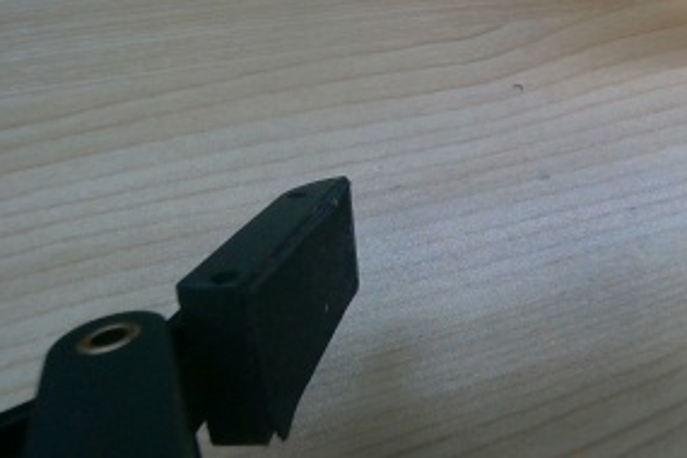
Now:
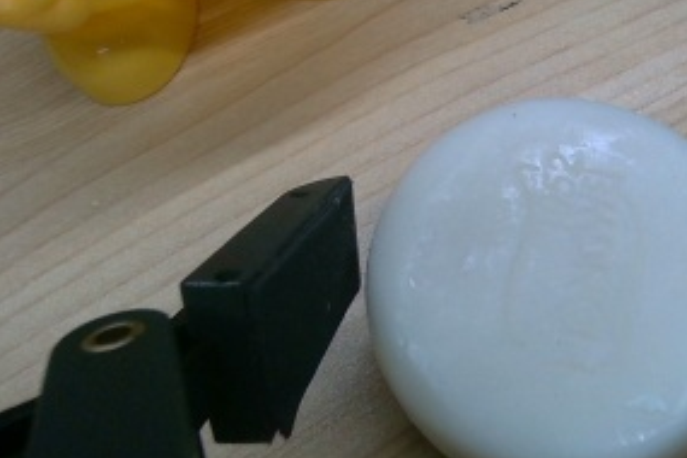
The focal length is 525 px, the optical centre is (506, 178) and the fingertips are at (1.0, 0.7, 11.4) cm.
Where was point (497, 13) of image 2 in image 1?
out of view
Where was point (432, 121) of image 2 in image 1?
out of view
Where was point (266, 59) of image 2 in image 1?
out of view
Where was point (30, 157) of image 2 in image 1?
[576, 10]
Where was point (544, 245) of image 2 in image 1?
out of view
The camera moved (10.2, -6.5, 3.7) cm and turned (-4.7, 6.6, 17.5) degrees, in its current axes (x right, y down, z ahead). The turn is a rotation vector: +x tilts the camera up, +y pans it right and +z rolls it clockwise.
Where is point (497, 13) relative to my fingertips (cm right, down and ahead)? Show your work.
Same point in image 1: out of view, so can't triangulate
Estimated depth ≈ 15.1 cm
Right of the camera = (x - centre x) * depth / focal length = (497 - 506) * 15.1 / 525 = -0.3 cm
Down from the camera = (y - centre y) * depth / focal length = (13 - 178) * 15.1 / 525 = -4.7 cm
From the fingertips = (right, down, depth) - fingertips = (-0.3, -4.7, 15.1) - (1.0, 0.7, 11.4) = (-1.3, -5.4, 3.7) cm
Between the fingers? no
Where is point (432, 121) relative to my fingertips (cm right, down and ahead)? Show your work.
Same point in image 1: out of view, so can't triangulate
Estimated depth ≈ 13.5 cm
Right of the camera = (x - centre x) * depth / focal length = (432 - 506) * 13.5 / 525 = -1.9 cm
Down from the camera = (y - centre y) * depth / focal length = (121 - 178) * 13.5 / 525 = -1.5 cm
From the fingertips = (right, down, depth) - fingertips = (-1.9, -1.5, 13.5) - (1.0, 0.7, 11.4) = (-2.9, -2.2, 2.1) cm
Between the fingers? no
